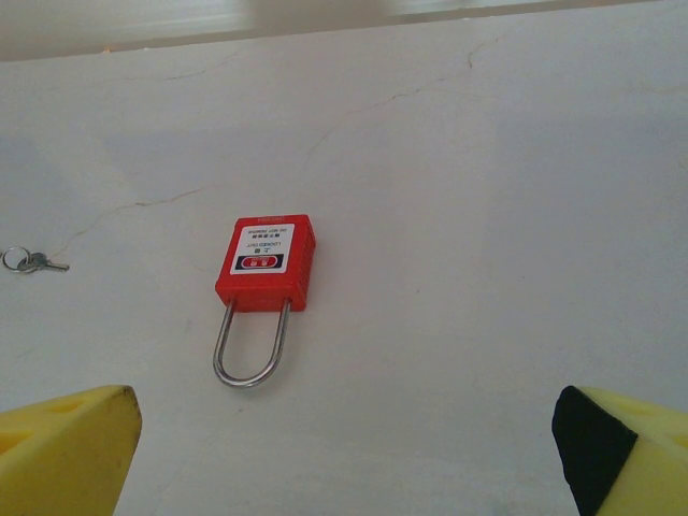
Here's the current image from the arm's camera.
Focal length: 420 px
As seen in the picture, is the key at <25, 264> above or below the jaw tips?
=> Above
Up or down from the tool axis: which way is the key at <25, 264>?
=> Down
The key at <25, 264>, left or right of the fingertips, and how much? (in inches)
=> 7.6 in left
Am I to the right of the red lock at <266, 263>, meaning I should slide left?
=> Yes
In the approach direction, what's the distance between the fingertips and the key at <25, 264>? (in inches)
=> Approx. 6.0 in
